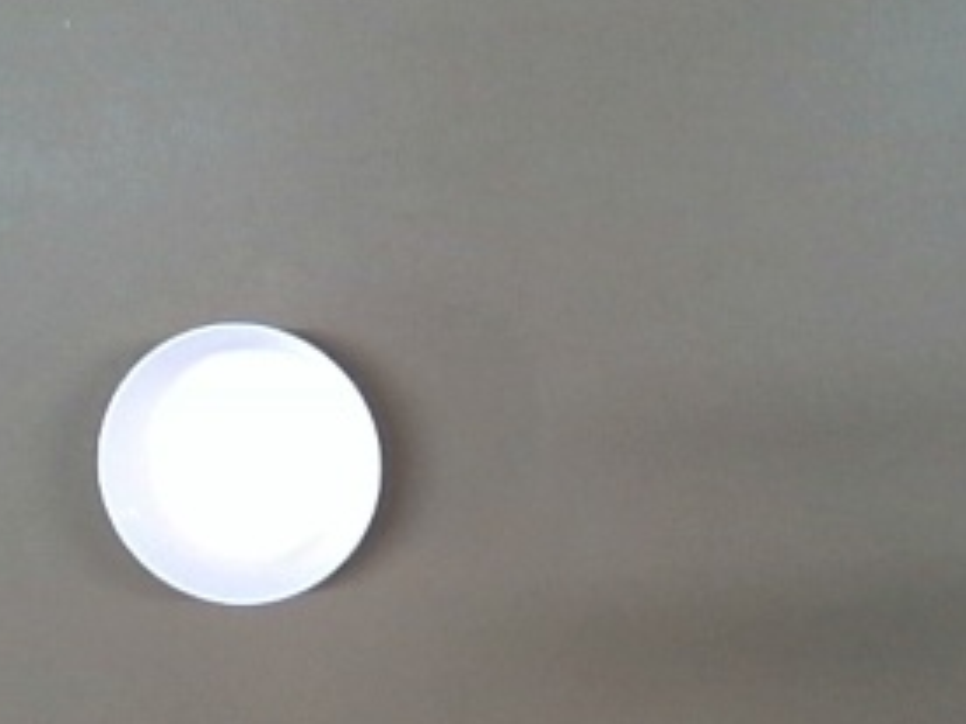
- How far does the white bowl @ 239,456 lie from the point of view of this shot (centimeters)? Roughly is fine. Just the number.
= 61
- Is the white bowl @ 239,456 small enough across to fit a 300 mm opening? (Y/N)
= Y
